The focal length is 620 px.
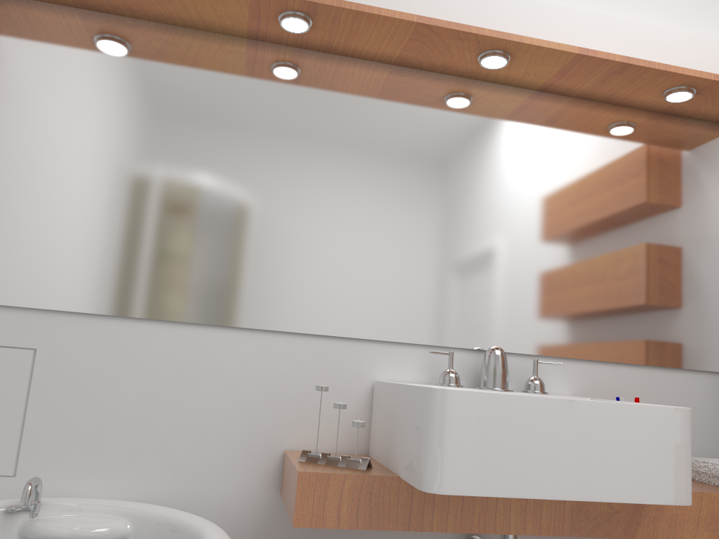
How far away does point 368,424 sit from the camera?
183 centimetres

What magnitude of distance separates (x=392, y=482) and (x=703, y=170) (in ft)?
5.23

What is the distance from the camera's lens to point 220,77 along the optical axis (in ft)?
6.18

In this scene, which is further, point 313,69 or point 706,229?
point 706,229

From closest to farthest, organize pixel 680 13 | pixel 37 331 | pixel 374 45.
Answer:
pixel 37 331
pixel 374 45
pixel 680 13

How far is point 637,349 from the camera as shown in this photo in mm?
2037

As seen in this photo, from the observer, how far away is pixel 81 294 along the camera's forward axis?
1.71 metres

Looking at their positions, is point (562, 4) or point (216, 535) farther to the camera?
point (562, 4)

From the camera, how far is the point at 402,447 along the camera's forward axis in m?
1.48

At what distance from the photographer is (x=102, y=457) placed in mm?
1673

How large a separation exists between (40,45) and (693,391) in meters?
2.30

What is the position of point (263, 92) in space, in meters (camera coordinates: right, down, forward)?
(-0.29, -0.54, 1.90)

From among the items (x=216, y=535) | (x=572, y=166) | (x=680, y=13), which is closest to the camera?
(x=216, y=535)

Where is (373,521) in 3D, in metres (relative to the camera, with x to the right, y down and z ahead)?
(0.03, 0.58, 1.44)

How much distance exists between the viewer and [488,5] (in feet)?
6.43

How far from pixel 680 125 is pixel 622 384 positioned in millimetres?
941

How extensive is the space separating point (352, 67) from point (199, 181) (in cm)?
61

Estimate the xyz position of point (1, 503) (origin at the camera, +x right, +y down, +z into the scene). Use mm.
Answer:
(-854, 558, 1483)

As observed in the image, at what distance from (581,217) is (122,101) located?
4.86 feet

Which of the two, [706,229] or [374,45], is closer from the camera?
[374,45]

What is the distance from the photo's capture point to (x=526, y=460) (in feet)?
4.40

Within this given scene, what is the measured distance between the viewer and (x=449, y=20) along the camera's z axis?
6.32ft

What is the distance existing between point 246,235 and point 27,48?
0.82 metres
